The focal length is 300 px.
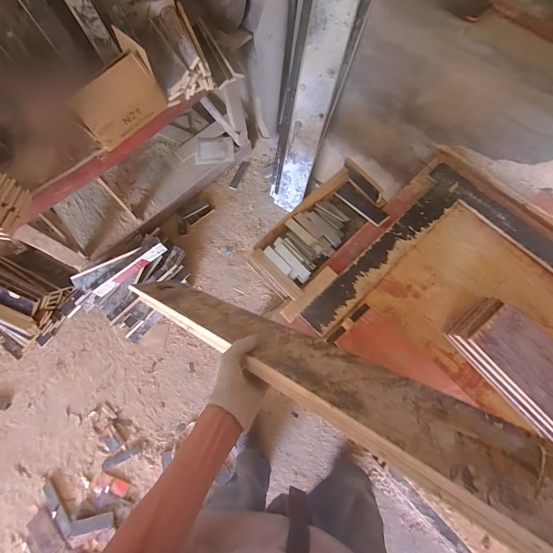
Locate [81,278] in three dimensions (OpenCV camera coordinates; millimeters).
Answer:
(-903, 0, 1362)

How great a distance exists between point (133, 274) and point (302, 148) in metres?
0.962

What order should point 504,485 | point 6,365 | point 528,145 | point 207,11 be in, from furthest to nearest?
1. point 6,365
2. point 207,11
3. point 528,145
4. point 504,485

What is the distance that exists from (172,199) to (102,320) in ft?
2.303

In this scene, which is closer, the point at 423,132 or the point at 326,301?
the point at 326,301

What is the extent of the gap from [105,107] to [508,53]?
3.763 feet

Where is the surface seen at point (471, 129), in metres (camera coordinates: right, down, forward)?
(0.553, -0.421, 0.843)

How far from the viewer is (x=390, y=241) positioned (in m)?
0.888

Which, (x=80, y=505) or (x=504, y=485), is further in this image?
(x=80, y=505)

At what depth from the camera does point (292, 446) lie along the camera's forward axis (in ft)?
4.519

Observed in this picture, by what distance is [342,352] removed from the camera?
1.753ft

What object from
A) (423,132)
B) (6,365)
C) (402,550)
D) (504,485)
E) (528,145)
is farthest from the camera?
(6,365)

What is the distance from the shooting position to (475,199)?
3.017ft

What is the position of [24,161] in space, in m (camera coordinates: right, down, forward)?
(-0.889, -0.408, 0.996)

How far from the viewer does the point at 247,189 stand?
5.571 ft

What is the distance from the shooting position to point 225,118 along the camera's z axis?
58.38 inches

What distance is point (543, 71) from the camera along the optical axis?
2.165ft

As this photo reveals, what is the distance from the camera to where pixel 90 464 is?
132.7 centimetres

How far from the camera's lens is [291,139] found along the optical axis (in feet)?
3.997

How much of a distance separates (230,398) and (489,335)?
664 mm

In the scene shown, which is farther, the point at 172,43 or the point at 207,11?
the point at 207,11

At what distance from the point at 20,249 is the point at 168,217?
2.594 feet

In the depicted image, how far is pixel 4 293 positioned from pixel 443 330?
1782mm
